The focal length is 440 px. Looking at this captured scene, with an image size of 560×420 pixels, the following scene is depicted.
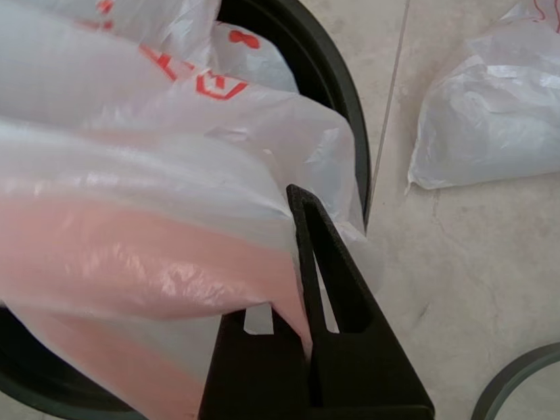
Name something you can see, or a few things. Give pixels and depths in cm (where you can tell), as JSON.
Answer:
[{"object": "full trash bag", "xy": [524, 120], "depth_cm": 40.6}, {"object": "bin", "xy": [339, 99]}, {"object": "grey hoop", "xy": [544, 360]}, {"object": "tiled floor", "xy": [524, 255], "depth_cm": 46.6}, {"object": "new bag", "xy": [36, 194]}]

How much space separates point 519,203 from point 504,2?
222 mm

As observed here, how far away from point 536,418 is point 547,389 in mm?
30

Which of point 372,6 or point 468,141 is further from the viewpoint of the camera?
point 372,6

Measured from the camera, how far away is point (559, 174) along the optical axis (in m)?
0.47

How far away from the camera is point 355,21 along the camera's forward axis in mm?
502

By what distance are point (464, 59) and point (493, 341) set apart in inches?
11.03

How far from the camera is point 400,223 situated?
0.47 m

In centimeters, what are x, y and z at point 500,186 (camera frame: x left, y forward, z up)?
(-23.0, 47.6, 2.5)

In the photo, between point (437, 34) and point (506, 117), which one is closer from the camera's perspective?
point (506, 117)

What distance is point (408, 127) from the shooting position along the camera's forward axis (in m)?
0.49

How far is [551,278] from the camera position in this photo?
0.46 metres

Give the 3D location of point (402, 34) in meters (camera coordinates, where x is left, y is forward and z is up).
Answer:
(-0.135, 0.499, 0.195)

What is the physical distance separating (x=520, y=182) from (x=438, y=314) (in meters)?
0.16

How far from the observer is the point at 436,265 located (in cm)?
46.9

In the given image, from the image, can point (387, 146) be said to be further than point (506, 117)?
Yes

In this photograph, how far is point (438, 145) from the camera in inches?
16.91

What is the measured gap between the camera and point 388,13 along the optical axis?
0.50 metres
